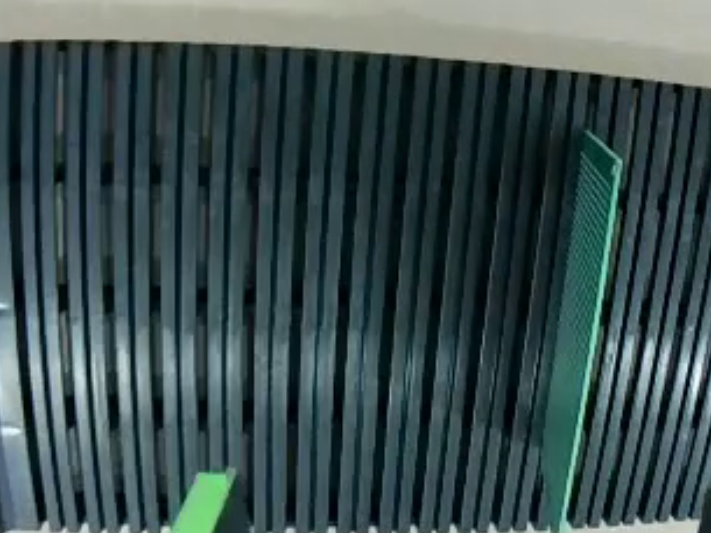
range to the surface at (614,126) = 27.2 centimetres
the surface at (75,219) observed depth = 26.3 centimetres
range the surface at (75,219) to the surface at (24,282) = 3.0 centimetres
